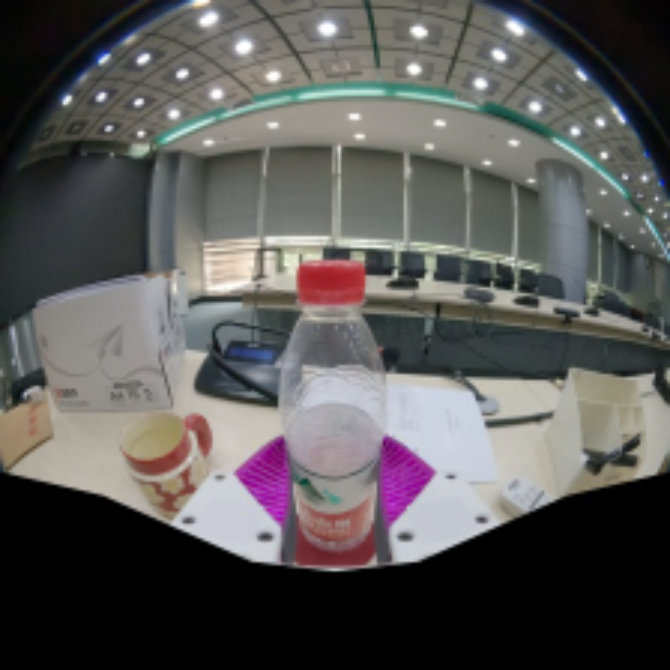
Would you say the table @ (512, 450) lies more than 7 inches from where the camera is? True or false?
true
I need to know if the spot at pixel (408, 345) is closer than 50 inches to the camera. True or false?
false
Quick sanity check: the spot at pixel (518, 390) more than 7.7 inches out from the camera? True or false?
true
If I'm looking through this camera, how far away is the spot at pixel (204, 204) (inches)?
169.1 inches
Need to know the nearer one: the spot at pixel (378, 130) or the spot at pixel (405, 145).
the spot at pixel (378, 130)
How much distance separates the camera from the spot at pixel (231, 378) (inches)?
17.3 inches
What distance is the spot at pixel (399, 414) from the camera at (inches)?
14.8 inches
